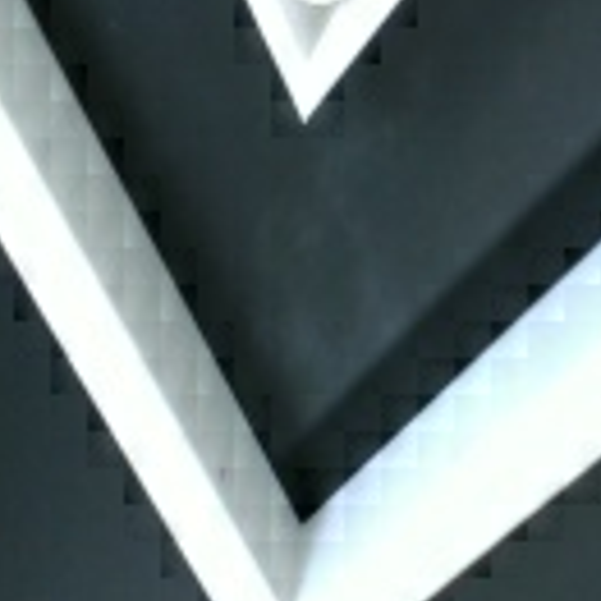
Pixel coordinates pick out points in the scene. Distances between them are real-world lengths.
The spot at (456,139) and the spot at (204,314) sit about 9.4cm from each other.
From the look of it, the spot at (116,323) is 23.0cm from the camera.
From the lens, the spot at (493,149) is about 22.4cm away.
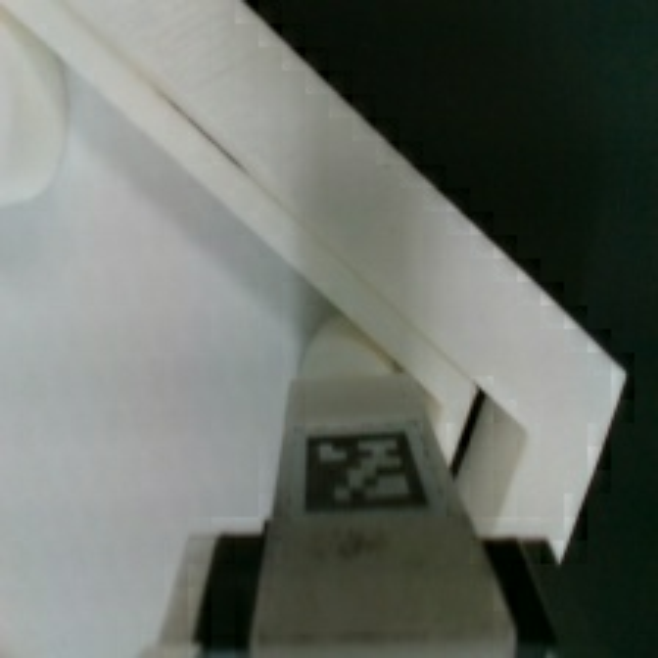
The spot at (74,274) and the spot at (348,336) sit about 9.1cm from each other.
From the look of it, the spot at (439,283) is 12.2cm from the camera.
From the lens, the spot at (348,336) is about 12.0cm away.
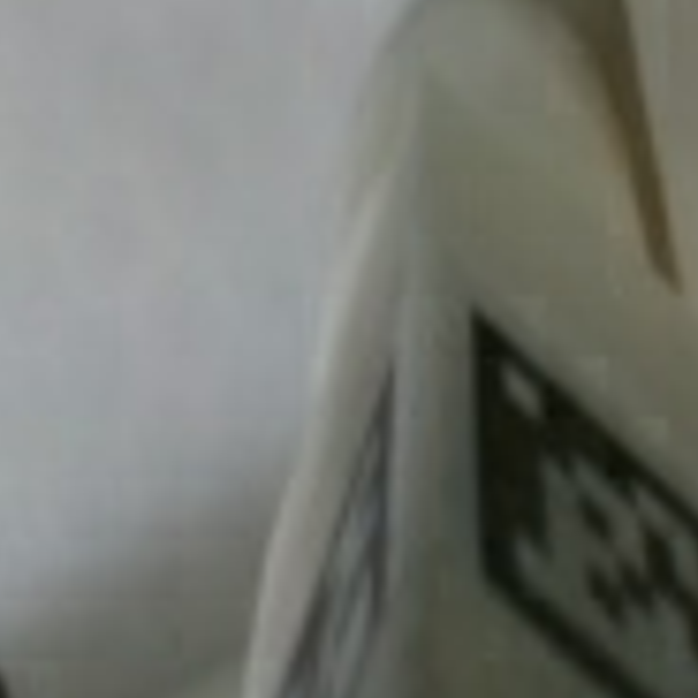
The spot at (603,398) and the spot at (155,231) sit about 6.9cm from each other.
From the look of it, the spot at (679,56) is 10.2cm from the camera.
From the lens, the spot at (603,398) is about 8.3cm away.
